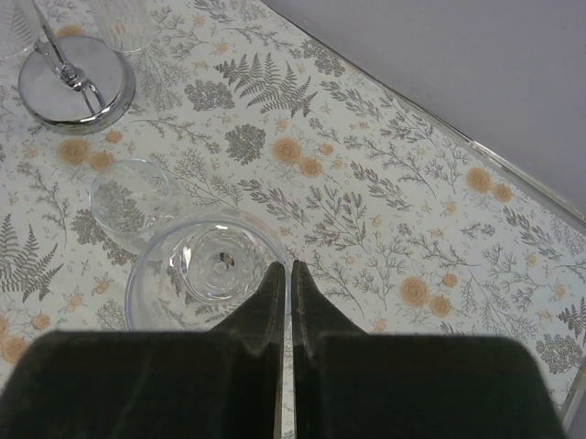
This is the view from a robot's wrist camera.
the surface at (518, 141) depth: 0.515 metres.
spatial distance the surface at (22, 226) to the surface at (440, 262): 0.553 metres.
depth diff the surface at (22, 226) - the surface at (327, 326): 0.367 metres.
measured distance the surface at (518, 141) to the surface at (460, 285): 0.227 metres.
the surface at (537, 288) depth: 0.507 metres.
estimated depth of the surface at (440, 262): 0.500 metres.
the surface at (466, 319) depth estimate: 0.484 metres.
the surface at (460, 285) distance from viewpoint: 0.495 metres.
